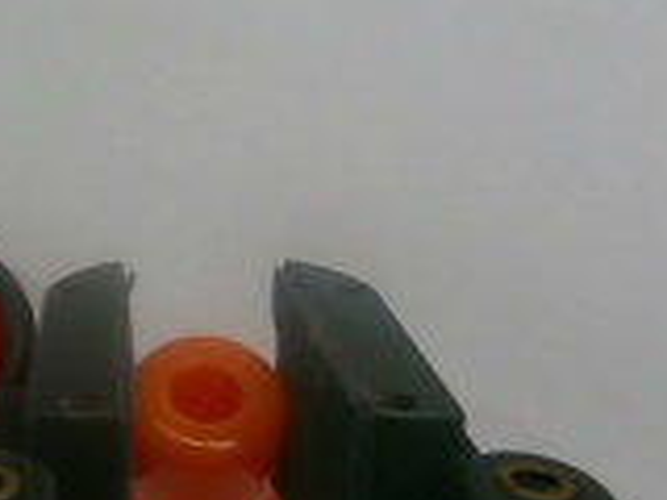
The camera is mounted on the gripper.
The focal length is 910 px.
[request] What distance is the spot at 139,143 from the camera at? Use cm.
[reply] 20.2 centimetres
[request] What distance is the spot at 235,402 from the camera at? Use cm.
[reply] 8.8 centimetres
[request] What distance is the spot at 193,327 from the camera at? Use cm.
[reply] 16.6 centimetres
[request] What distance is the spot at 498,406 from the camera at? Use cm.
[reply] 15.9 centimetres
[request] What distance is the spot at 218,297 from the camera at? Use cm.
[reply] 17.1 centimetres
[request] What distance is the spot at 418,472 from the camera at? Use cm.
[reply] 7.4 centimetres
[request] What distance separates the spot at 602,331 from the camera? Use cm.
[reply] 17.3 centimetres
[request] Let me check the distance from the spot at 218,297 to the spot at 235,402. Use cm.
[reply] 8.4 centimetres
